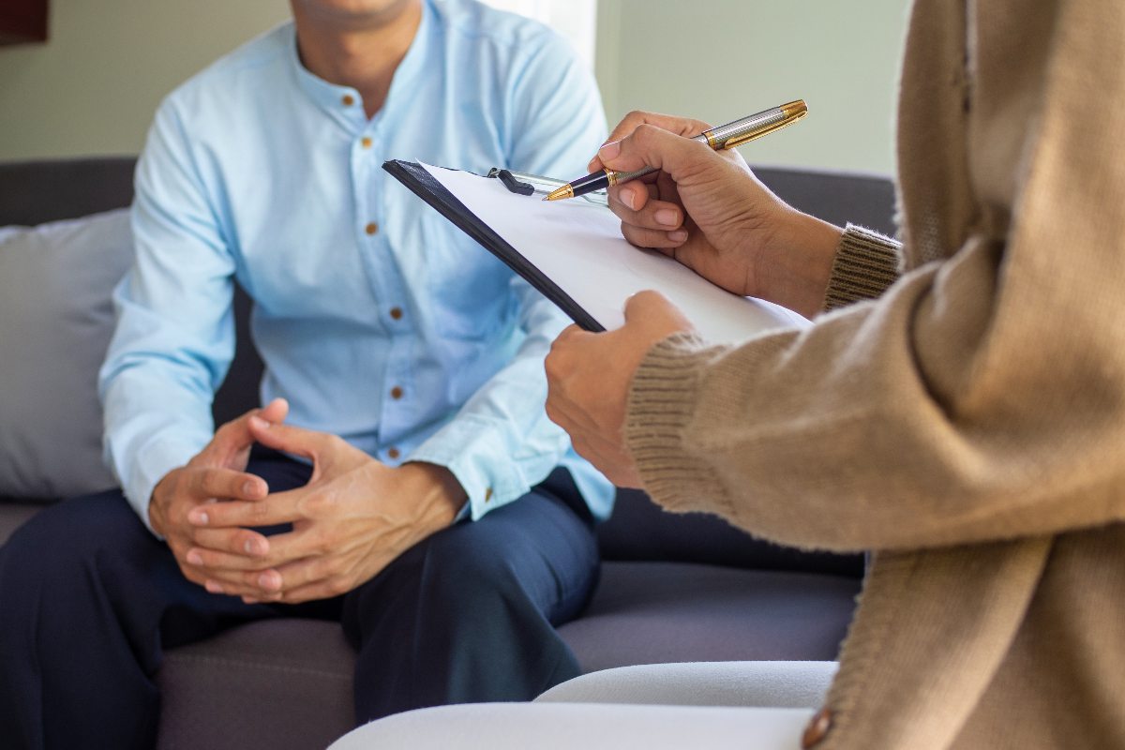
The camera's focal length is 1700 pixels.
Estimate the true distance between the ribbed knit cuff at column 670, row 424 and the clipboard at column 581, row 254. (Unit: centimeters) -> That's roughly 17.2 centimeters.
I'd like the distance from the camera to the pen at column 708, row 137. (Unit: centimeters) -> Looks like 93.2 centimeters.
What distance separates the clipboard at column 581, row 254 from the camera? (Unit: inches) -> 33.2 inches, roughly.
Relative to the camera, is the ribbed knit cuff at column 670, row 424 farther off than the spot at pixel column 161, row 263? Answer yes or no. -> no
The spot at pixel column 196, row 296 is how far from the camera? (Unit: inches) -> Looks like 51.5 inches.
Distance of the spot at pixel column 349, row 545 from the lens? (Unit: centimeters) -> Somewhere near 107.9 centimeters.
